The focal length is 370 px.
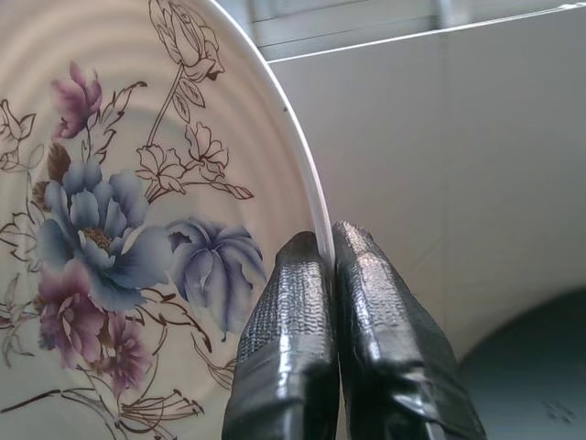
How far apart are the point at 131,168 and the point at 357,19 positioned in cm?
31.7

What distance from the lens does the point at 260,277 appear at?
12.4 centimetres

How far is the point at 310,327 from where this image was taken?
0.061 metres

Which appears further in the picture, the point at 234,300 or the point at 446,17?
the point at 446,17

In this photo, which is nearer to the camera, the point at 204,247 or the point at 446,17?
the point at 204,247

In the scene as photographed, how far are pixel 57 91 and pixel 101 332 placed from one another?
0.329 ft

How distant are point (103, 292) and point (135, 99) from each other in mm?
80

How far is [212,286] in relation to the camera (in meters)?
0.134

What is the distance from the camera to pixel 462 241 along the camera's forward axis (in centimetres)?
36.8

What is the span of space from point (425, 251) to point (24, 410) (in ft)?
1.085

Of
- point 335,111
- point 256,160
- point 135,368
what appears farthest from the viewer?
point 335,111

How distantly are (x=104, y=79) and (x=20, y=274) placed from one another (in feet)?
0.315

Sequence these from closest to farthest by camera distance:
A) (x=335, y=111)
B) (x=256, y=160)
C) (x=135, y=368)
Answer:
(x=256, y=160), (x=135, y=368), (x=335, y=111)

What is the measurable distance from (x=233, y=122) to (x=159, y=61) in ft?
0.120

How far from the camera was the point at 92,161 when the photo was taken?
0.493 ft

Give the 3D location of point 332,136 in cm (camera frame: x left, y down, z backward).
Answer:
(-3.5, -7.0, -32.5)

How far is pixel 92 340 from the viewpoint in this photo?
0.521ft

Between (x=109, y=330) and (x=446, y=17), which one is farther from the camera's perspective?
(x=446, y=17)

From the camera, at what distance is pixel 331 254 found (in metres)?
0.082

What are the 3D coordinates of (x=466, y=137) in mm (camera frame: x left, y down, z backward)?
(-154, -69, -328)

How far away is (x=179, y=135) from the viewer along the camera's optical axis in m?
0.134

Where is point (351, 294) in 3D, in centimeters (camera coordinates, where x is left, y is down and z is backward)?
(-1.1, 1.4, -6.8)

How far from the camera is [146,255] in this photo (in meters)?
0.145
